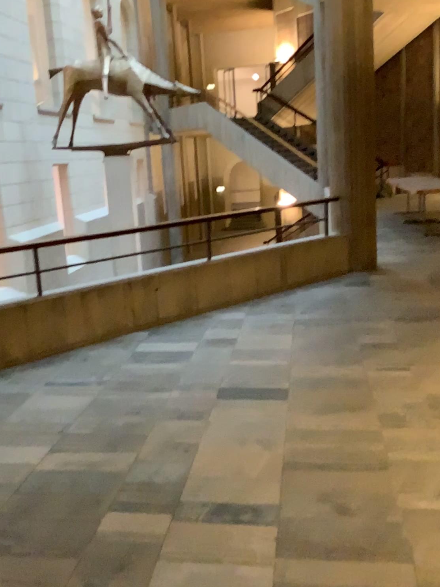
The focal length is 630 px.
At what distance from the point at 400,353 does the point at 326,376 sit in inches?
27.5

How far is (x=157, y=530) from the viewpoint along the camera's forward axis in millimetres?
2629

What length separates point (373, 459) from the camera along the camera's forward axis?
3135 mm

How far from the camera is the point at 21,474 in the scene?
10.4 ft

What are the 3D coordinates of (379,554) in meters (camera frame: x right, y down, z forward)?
(0.60, 0.98, 2.43)

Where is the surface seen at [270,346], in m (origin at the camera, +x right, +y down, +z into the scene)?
(0.39, 0.42, 4.90)

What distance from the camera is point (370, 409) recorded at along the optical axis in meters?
3.71

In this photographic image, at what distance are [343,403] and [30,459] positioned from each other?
1.83 metres

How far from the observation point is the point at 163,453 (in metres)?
3.30

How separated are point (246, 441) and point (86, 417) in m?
1.02

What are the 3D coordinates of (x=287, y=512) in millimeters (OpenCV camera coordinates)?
(288, 933, 2723)

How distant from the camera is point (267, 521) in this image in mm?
2664

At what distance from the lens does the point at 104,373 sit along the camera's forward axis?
4.54 m

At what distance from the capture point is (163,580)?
2.33 meters

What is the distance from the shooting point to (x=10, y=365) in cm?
486
